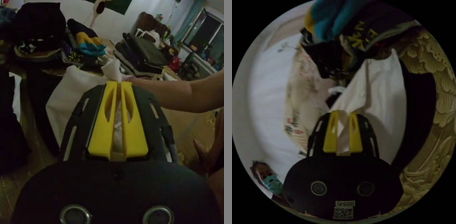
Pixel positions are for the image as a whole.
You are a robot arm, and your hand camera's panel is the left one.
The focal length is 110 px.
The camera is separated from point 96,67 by 44.7 inches.
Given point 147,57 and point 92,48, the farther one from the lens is point 147,57.
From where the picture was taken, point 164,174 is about 2.0 inches away.
